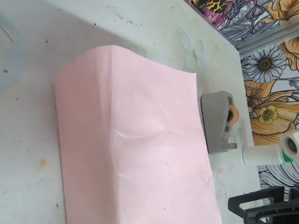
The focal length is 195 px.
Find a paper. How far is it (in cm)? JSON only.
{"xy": [134, 172], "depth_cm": 14.6}
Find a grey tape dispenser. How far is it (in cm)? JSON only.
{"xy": [219, 122], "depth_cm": 38.7}
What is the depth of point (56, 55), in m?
0.199
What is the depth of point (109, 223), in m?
0.134
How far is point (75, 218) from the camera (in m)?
0.167
